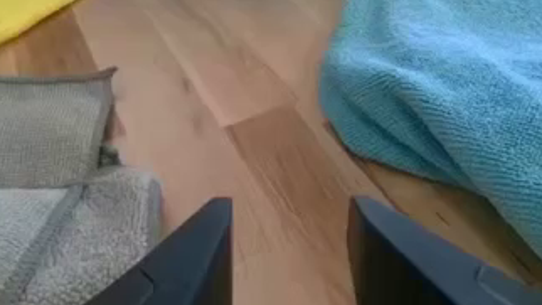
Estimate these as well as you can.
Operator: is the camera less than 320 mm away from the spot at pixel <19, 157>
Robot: yes
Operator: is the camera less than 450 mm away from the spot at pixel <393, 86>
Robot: yes
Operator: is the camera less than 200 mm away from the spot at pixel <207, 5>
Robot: no
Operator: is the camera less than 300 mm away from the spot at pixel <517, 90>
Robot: yes
